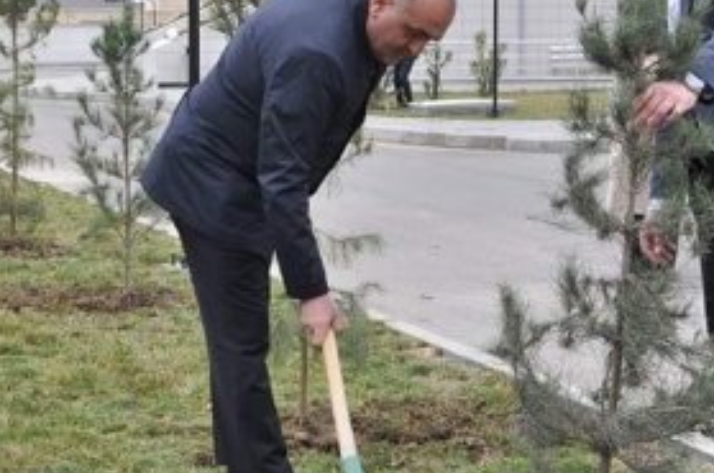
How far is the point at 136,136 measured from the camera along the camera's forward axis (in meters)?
9.34

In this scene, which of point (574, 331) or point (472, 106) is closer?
point (574, 331)

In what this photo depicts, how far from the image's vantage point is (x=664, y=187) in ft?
12.5

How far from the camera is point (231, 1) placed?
6.88m

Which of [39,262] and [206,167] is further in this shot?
[39,262]

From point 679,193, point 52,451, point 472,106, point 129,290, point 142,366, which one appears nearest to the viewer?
point 679,193

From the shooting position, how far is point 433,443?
5.47 m

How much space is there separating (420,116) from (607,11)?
21.9 m

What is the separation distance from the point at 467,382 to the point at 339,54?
270 centimetres

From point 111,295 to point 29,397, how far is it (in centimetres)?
246

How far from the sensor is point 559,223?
4.06 metres

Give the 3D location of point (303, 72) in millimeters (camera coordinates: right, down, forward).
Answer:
(-138, -420, 3981)

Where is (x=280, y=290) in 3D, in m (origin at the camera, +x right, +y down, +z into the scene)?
(-0.41, 0.29, 8.35)

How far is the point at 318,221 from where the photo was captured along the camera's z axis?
12.9 metres

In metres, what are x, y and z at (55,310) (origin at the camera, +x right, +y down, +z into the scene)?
(-1.59, 0.39, 8.25)

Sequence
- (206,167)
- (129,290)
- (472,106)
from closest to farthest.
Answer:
(206,167) < (129,290) < (472,106)

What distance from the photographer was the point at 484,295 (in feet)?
29.6

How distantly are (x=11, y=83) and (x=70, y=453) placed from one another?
7627 mm

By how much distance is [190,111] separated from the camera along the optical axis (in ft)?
14.7

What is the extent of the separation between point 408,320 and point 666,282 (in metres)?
4.37

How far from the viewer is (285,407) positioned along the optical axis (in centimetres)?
607

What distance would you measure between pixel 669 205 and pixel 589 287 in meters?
0.30

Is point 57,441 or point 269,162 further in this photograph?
point 57,441
